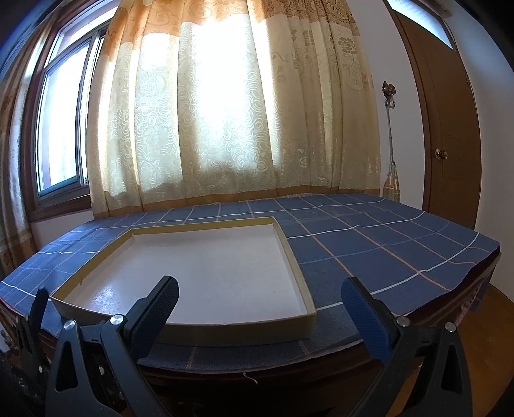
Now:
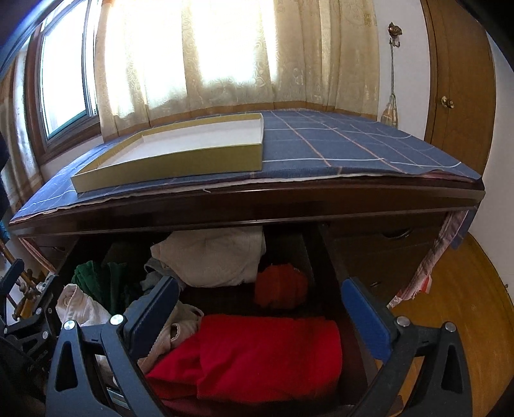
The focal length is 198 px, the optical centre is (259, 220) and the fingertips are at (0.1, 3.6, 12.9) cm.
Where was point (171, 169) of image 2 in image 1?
[190, 339]
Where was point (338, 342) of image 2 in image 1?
out of view
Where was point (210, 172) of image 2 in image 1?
[248, 344]
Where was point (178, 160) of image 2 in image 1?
[201, 331]
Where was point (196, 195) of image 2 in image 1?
[235, 379]
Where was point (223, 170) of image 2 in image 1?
[264, 342]
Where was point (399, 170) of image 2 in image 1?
[443, 288]
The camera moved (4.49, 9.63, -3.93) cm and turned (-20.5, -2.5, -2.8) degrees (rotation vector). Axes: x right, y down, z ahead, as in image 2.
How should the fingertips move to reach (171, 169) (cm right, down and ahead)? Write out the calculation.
Match in image 1: (190, 339)
Lens distortion: too large to triangulate
Depth by eye ≈ 19.8 cm
Right of the camera ≈ -9.8 cm
Down from the camera ≈ -5.7 cm
From the fingertips = (right, down, depth) − fingertips = (-9.8, -5.7, 19.8) − (0.1, 3.6, 12.9) = (-9.9, -9.3, 6.9) cm
Between the fingers? no
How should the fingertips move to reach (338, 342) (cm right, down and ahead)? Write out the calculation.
Match in image 1: out of view, so can't triangulate
Depth by eye ≈ 15.9 cm
Right of the camera ≈ 7.8 cm
Down from the camera ≈ 12.2 cm
From the fingertips = (right, down, depth) − fingertips = (7.8, 12.2, 15.9) − (0.1, 3.6, 12.9) = (7.7, 8.6, 3.0) cm
Between the fingers? no
